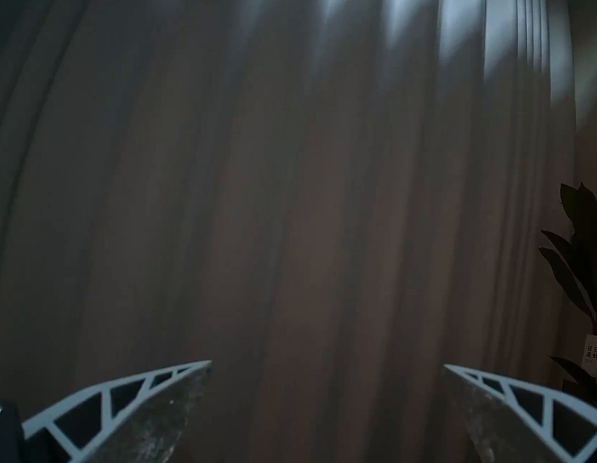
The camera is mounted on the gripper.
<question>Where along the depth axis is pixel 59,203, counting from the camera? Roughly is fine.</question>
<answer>81 cm</answer>
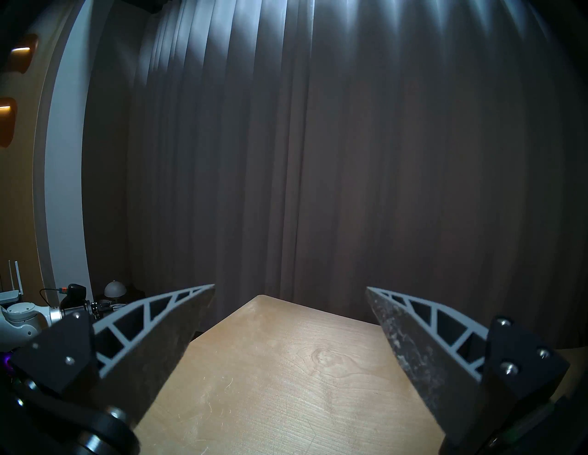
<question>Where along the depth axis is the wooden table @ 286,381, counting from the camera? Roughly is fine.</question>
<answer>38 cm</answer>
